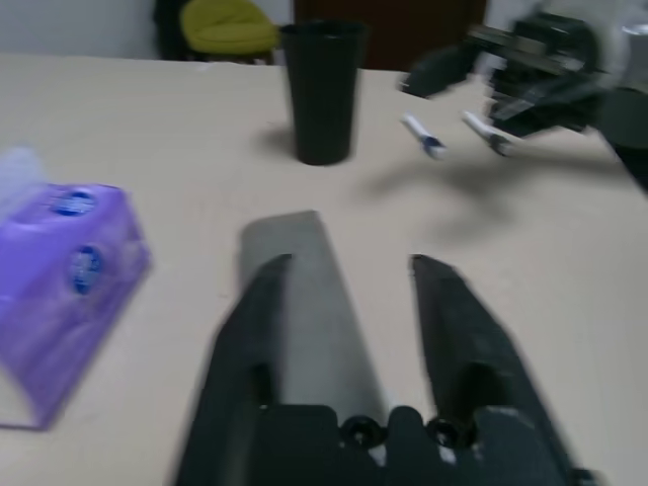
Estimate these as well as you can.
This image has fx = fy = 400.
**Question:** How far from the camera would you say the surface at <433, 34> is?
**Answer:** around 1.886 m

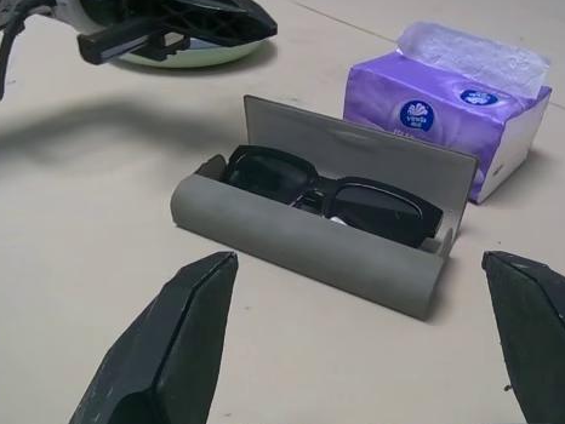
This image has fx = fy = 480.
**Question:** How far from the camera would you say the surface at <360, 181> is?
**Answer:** around 0.287 m

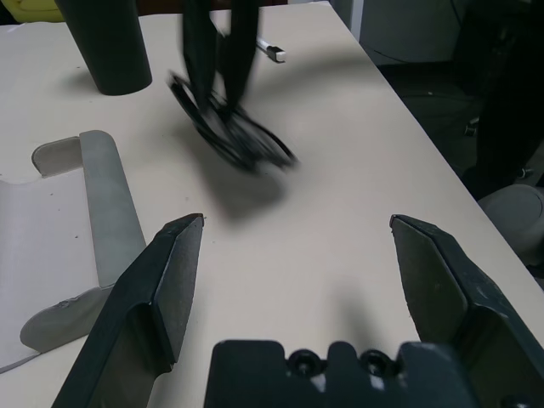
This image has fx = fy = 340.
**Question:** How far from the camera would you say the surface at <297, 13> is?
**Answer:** around 0.609 m

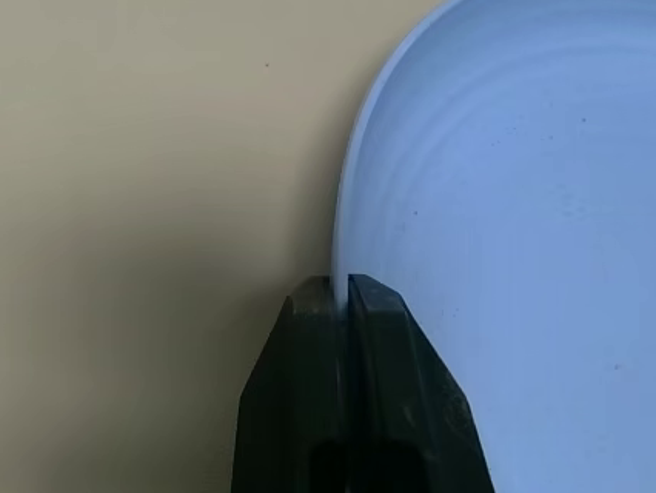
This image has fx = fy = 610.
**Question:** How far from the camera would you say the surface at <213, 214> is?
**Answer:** around 0.149 m

